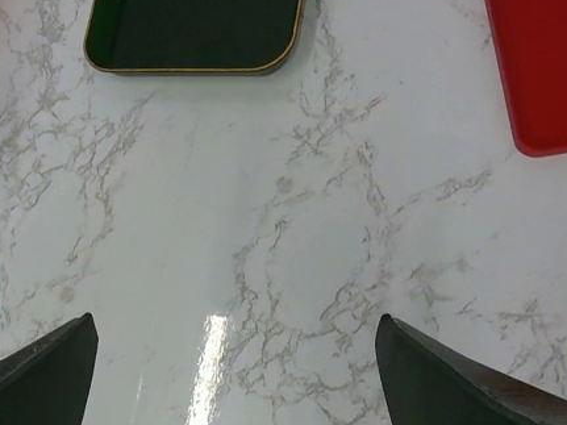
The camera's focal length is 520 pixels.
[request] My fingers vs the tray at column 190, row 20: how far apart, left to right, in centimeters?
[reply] Estimate: 3.8 cm left.
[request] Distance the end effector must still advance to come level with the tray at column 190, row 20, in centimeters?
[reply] Estimated 35.2 cm.
